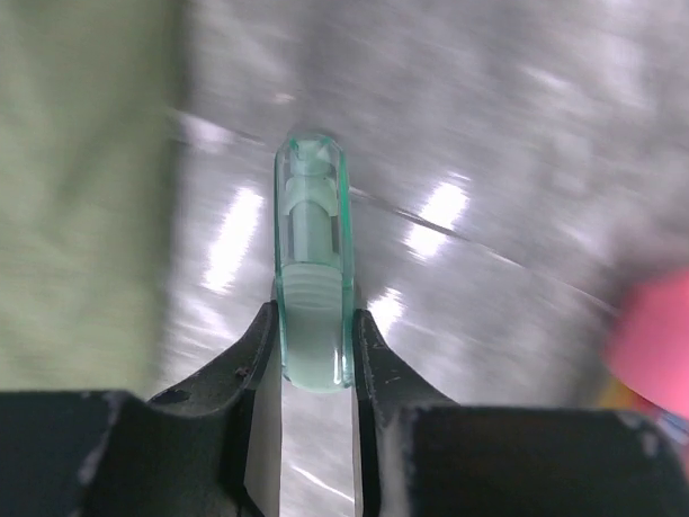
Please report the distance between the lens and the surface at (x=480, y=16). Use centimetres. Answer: 11.9
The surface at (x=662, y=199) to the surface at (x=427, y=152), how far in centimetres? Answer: 7.9
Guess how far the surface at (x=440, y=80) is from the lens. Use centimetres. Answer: 12.6
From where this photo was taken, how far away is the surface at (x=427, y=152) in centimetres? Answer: 13.4
